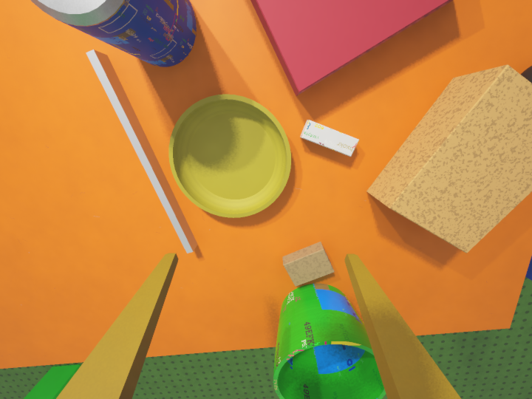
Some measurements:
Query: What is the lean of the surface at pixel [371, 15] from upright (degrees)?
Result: 90
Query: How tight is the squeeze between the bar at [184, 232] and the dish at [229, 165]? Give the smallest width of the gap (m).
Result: 0.021
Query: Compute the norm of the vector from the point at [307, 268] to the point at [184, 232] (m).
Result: 0.166
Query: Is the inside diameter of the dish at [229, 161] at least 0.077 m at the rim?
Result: Yes
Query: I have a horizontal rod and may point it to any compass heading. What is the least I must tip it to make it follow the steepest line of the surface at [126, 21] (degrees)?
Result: 90
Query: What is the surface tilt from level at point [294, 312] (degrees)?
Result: 82
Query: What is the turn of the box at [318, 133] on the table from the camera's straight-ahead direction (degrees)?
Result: 75
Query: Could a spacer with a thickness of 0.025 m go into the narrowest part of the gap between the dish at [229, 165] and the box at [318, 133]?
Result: No
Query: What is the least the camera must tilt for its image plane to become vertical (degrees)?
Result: 70
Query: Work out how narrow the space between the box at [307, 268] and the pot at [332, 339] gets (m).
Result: 0.016
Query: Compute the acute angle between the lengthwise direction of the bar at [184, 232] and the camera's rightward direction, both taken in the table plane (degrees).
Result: 73
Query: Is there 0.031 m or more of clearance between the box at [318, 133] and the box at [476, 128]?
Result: Yes
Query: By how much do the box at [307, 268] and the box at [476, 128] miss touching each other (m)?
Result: 0.087
